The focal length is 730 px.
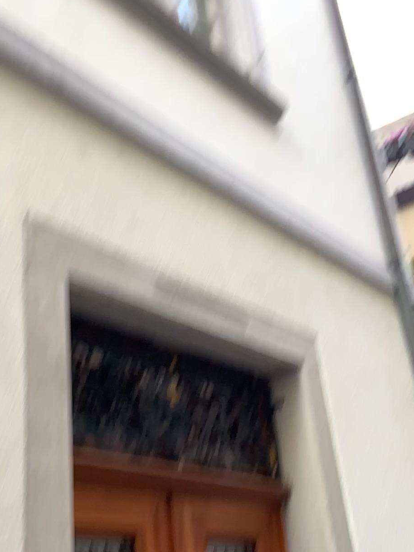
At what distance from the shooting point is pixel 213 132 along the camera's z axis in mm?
4028

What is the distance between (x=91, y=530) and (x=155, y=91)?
214 centimetres

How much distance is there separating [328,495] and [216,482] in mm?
665

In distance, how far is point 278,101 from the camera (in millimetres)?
4871

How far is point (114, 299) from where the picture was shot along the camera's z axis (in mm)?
2920

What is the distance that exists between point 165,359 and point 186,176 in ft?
3.04

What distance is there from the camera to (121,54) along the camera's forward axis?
3578mm

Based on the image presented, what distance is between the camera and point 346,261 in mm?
4801

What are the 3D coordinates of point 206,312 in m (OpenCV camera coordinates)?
(0.00, 0.17, 3.35)

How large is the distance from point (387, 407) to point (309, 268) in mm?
1022

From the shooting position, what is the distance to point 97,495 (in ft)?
9.08

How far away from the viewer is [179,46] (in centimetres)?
416

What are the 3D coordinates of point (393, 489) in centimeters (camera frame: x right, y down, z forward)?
(107, 122, 419)

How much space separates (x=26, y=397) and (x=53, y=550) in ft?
1.59

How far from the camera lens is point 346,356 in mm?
4378

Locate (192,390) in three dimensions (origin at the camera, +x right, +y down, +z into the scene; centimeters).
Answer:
(-7, 54, 343)

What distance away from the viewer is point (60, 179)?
9.39ft
